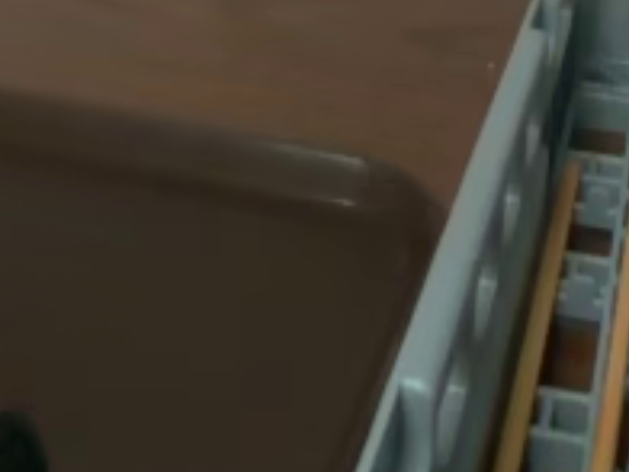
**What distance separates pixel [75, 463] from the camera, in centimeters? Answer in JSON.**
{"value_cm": 31.8}

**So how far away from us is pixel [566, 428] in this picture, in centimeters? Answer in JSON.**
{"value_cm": 31.0}

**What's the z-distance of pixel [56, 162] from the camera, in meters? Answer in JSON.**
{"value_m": 0.440}

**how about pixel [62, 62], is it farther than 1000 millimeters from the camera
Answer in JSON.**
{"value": false}

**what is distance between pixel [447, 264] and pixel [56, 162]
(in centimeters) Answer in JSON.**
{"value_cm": 24.9}

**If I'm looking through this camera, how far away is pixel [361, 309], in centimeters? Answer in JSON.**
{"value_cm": 36.4}

